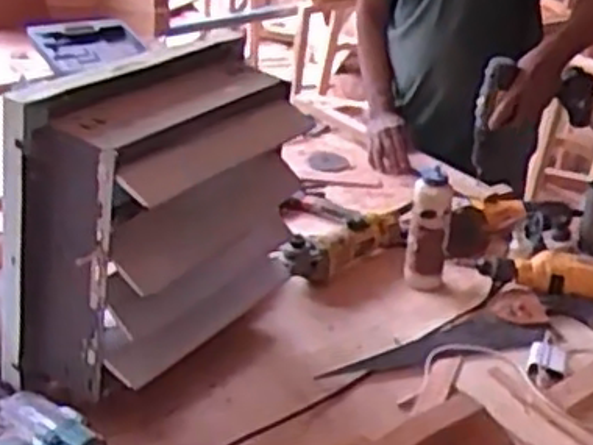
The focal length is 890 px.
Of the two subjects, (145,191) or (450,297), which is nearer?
(145,191)

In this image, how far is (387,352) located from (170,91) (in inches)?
20.38

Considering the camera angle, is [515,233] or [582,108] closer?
[515,233]

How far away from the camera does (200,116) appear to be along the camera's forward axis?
3.379 feet

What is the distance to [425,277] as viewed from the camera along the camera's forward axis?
1.499 m

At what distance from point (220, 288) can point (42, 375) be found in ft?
0.829

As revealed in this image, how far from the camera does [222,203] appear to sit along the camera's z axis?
43.23 inches

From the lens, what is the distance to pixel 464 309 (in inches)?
57.82

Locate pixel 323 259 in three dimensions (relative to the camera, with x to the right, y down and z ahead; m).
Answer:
(0.044, 0.061, 1.444)

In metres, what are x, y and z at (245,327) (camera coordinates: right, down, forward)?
(-0.076, 0.157, 1.348)

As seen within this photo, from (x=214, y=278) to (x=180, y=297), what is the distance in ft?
0.209

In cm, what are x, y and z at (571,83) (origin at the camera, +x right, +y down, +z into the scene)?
(53.7, -27.1, 171.5)

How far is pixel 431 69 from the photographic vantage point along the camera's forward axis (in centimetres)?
187.8

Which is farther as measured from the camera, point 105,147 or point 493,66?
point 493,66

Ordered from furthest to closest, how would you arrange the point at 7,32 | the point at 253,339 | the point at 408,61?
1. the point at 7,32
2. the point at 408,61
3. the point at 253,339

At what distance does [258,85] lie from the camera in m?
1.161

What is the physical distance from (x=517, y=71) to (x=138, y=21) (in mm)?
1472

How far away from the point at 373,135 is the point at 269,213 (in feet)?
2.770

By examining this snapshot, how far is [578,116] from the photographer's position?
178.1 centimetres

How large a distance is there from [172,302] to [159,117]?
21.7 cm

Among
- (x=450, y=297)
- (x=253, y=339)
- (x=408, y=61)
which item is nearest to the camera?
(x=253, y=339)

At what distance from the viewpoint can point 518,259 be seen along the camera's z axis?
1.519m

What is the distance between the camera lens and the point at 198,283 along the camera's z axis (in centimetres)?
106.6
